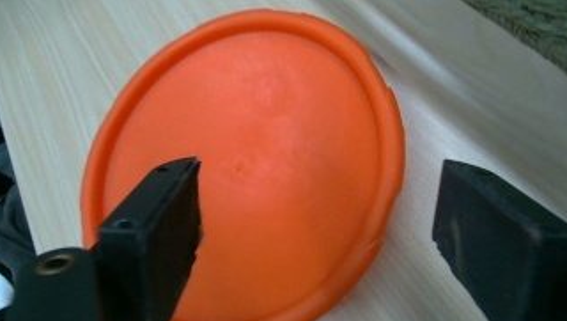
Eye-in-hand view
distance from camera to the point at column 550, row 252	6.5 centimetres.
the point at column 73, row 254 observed depth	6.8 centimetres.
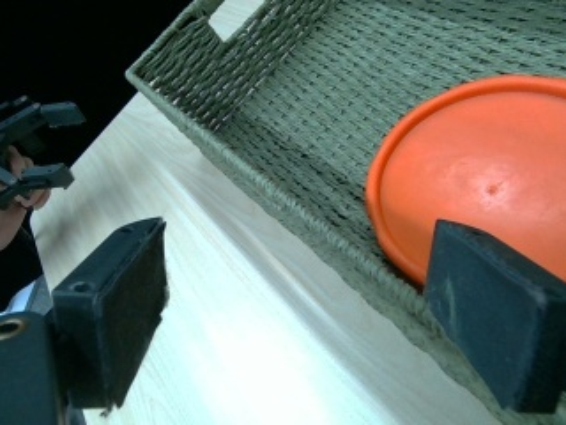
distance from camera to the point at column 370, row 353	24.5 centimetres.
the point at column 96, row 404 observed depth	6.7 centimetres.
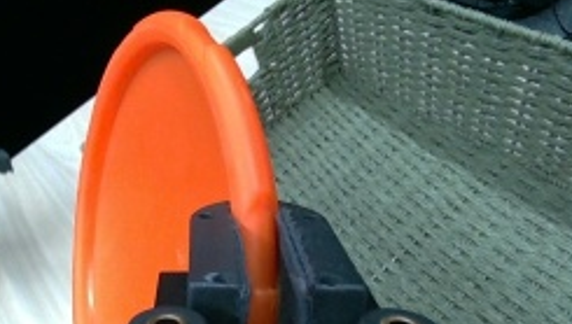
distance from camera to the point at column 344, row 92	51.4 centimetres.
the point at column 215, row 257 observed depth	8.2 centimetres.
